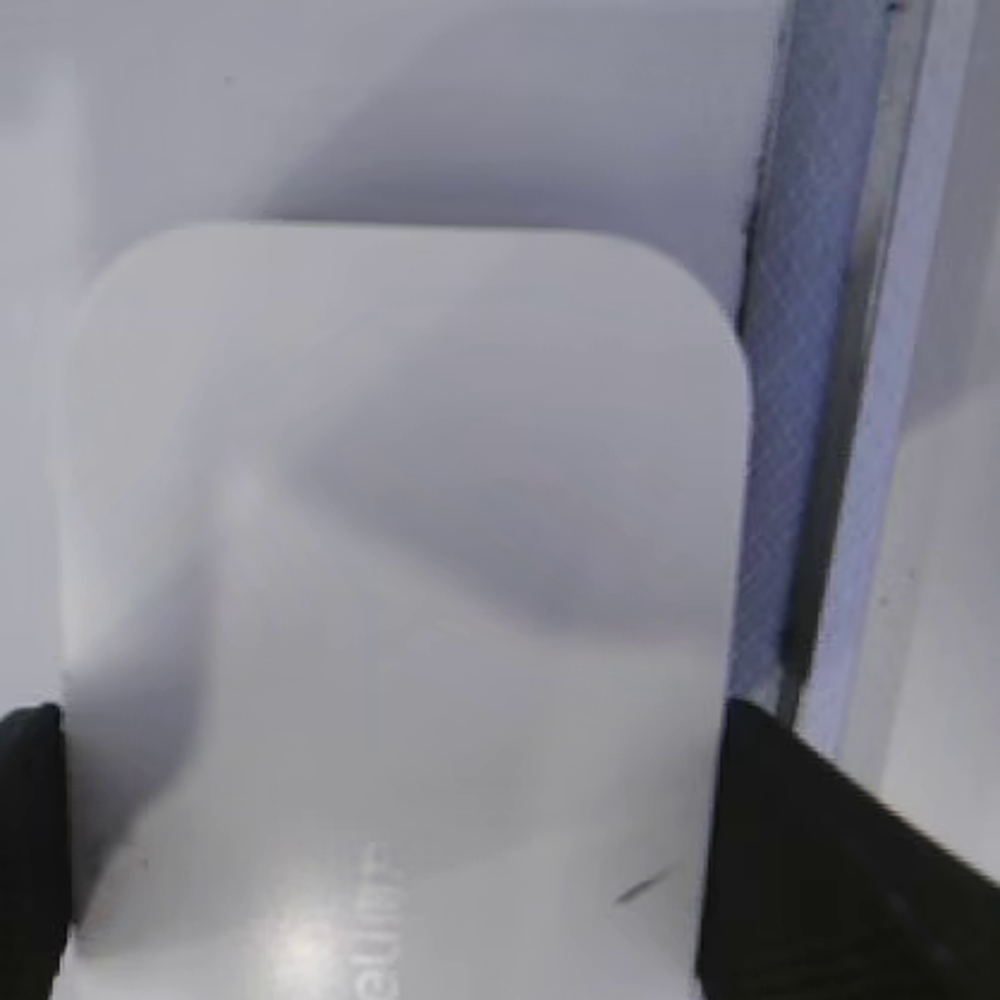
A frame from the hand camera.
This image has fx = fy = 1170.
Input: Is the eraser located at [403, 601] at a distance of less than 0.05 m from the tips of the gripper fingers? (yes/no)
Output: Yes.
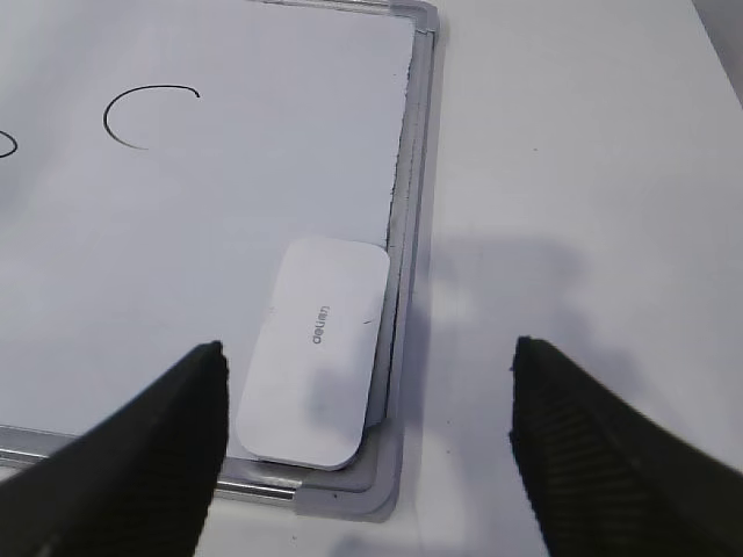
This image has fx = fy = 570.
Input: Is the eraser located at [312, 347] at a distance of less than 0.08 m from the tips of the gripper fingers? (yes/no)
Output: No.
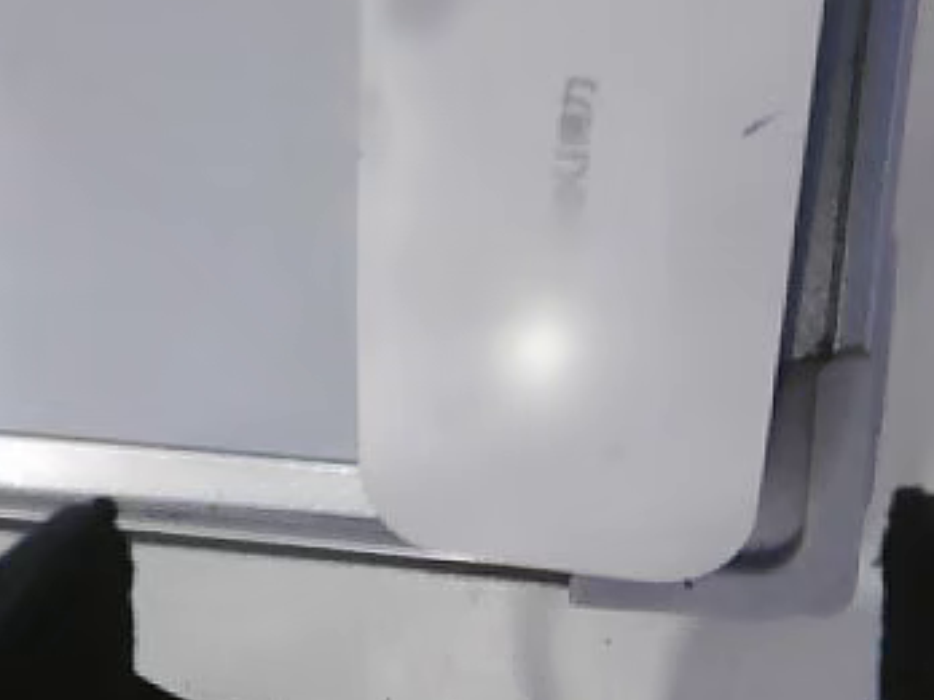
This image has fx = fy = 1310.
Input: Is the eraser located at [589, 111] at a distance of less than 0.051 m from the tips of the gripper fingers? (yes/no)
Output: No.
